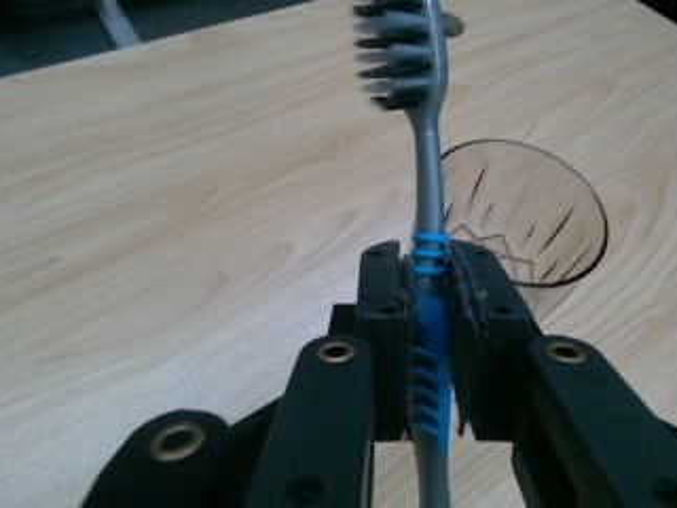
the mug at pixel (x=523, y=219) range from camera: 22.6 cm
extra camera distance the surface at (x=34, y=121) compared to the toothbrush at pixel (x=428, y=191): 23.8 cm
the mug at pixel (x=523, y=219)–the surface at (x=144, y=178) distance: 23.8 cm
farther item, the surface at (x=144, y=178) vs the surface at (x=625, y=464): The surface at (x=144, y=178)
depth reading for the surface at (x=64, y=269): 27.2 cm
